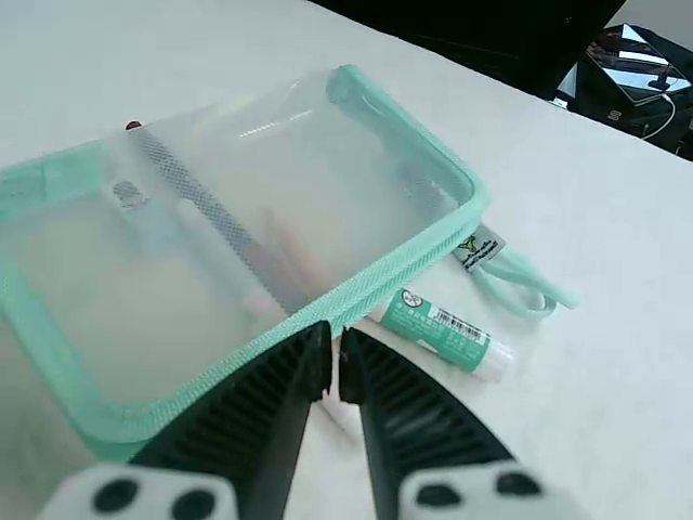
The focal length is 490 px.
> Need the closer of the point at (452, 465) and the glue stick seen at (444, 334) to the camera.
The point at (452, 465).
